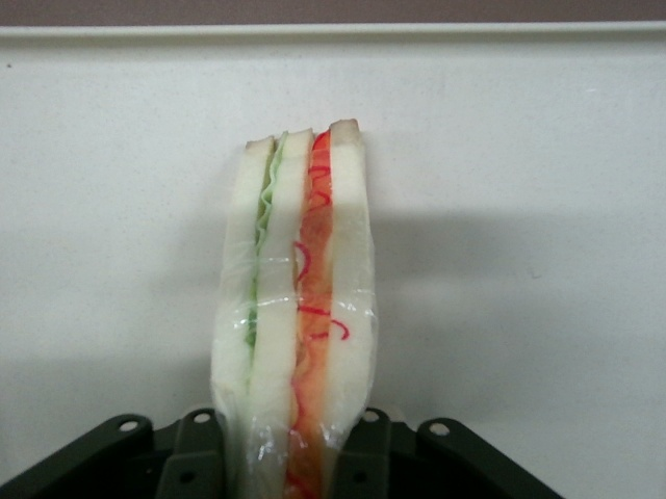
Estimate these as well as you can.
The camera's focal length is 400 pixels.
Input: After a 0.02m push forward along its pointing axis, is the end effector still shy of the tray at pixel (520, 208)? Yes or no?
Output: yes
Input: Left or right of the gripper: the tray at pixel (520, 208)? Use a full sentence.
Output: Relative to my fingers, the tray at pixel (520, 208) is on my right.
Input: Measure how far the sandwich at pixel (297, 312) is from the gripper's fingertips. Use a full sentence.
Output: The gap from the gripper tips to the sandwich at pixel (297, 312) is around 0.058m.
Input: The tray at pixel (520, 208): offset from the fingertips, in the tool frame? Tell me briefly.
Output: Move 0.099m to the right, 0.069m up and 0.036m forward.
